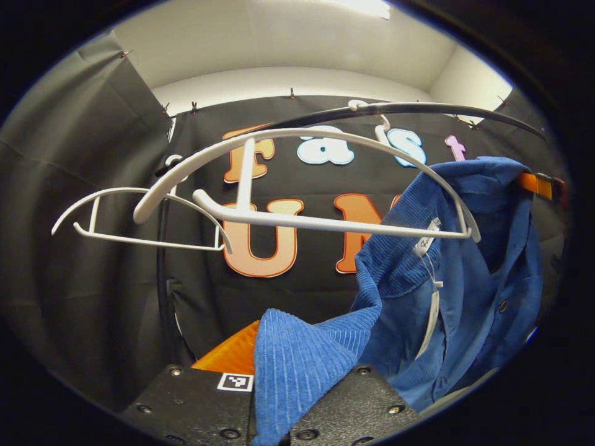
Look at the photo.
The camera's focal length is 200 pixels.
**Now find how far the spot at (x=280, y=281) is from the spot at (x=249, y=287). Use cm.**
About 11.6 centimeters.

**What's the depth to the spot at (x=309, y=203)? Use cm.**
About 68.2 centimeters.

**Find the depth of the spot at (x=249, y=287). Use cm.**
About 67.1 centimeters.

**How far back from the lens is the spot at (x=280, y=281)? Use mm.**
About 677 millimeters.

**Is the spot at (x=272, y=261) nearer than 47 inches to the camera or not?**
Yep.

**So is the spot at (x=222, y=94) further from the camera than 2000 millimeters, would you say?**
Nope.

